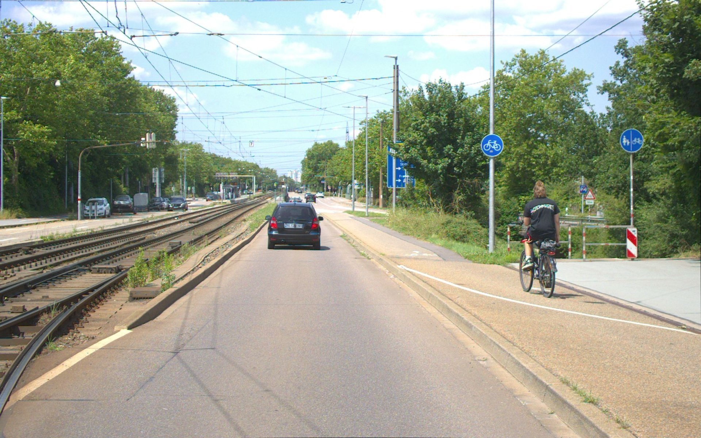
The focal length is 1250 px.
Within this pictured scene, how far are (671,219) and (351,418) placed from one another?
29.9 metres

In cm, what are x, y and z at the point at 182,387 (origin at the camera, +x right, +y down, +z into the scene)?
(-133, 138, 1006)

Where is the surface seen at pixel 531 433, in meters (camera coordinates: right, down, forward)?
(1.20, 1.43, 8.22)

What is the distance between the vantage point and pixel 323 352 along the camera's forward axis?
12.6m

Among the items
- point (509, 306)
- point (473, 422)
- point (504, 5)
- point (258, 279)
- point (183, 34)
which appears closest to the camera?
point (473, 422)

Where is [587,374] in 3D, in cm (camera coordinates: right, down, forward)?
(195, 130, 1020)

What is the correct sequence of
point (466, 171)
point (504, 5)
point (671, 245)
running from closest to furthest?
point (504, 5) → point (671, 245) → point (466, 171)

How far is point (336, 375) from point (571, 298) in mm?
9107

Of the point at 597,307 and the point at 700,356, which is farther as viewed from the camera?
the point at 597,307

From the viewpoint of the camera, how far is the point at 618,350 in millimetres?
12151

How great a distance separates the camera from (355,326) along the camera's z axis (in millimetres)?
15420

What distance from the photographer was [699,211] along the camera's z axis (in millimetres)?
35050

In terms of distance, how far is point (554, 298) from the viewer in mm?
19350

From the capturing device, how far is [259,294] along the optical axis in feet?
67.8

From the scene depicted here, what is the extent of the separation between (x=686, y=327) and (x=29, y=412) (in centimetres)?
942

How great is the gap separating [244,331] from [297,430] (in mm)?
6704

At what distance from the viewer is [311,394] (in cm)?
970

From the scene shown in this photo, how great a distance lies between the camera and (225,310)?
58.1ft

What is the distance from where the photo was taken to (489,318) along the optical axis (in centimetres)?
1503

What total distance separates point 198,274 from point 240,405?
48.1 ft

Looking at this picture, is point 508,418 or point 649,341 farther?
point 649,341

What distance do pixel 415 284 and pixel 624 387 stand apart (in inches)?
527

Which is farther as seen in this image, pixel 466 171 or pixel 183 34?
pixel 466 171
